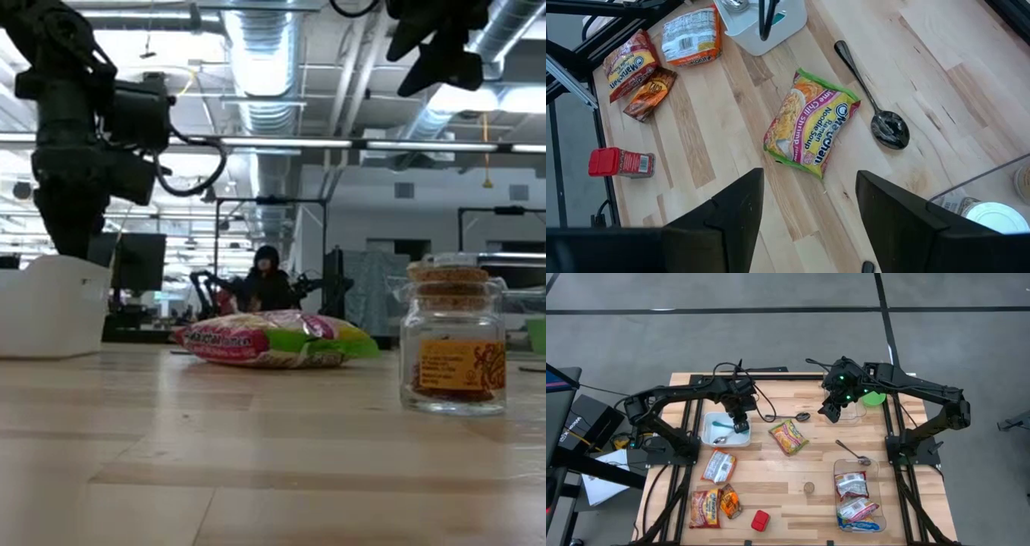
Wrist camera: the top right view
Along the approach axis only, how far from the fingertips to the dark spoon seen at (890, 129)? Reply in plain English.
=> The along-axis distance from the fingertips to the dark spoon seen at (890, 129) works out to 8.5 in.
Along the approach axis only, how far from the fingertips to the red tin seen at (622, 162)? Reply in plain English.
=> The along-axis distance from the fingertips to the red tin seen at (622, 162) works out to 11.1 in.
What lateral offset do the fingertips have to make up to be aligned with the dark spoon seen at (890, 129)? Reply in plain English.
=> The lateral offset of the dark spoon seen at (890, 129) from the gripper fingertips is 4.9 in right.
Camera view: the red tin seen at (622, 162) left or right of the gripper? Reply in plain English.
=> The lateral correction needed for the red tin seen at (622, 162) is to the left.
